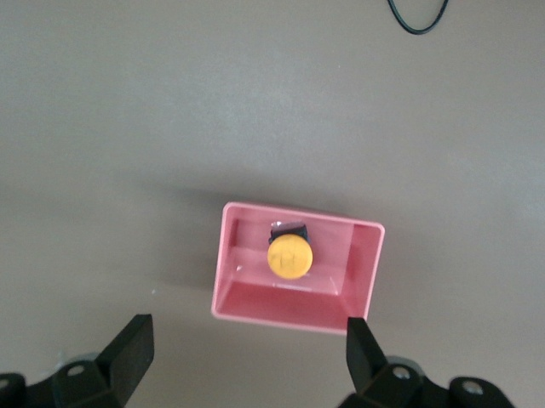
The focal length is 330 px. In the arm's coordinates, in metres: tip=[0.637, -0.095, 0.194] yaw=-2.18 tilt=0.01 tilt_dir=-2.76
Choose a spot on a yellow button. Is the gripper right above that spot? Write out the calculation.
Yellow button: pixel (290, 252)
Spot straight below the gripper: (261, 237)
Offset right in the picture ≈ 0.027 m
Offset up in the picture ≈ 0.005 m (measured parallel to the ground, though from here the point appears below the landing spot)
Picture right, in the arm's axes = (cos(yaw), sin(yaw)) = (cos(-2.18), sin(-2.18)) = (-0.572, -0.820)
Picture up, in the arm's axes = (-sin(yaw), cos(yaw)) = (0.820, -0.572)
Move = offset right * picture right + offset up * picture up = 0.027 * (-0.572, -0.820) + 0.005 * (0.820, -0.572) = (-0.011, -0.025) m
New position = tip + move = (0.637, -0.095) + (-0.011, -0.025) = (0.626, -0.120) m
Length of the move = sqrt((-0.011)^2 + (-0.025)^2) = 0.027 m
Lined up (within 0.02 m)? 0.027 >= 0.02, so no
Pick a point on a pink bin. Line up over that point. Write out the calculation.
Pink bin: pixel (317, 302)
Spot straight below the gripper: (261, 237)
Offset right in the picture ≈ 0.060 m
Offset up in the picture ≈ -0.068 m
Picture right, in the arm's axes = (cos(yaw), sin(yaw)) = (cos(-2.18), sin(-2.18)) = (-0.572, -0.820)
Picture up, in the arm's axes = (-sin(yaw), cos(yaw)) = (0.820, -0.572)
Move = offset right * picture right + offset up * picture up = 0.060 * (-0.572, -0.820) + (-0.068) * (0.820, -0.572) = (-0.090, -0.010) m
New position = tip + move = (0.637, -0.095) + (-0.090, -0.010) = (0.547, -0.105) m
Length of the move = sqrt((-0.090)^2 + (-0.010)^2) = 0.091 m
Lined up before moving (within 0.02 m)? 0.091 >= 0.02, so no
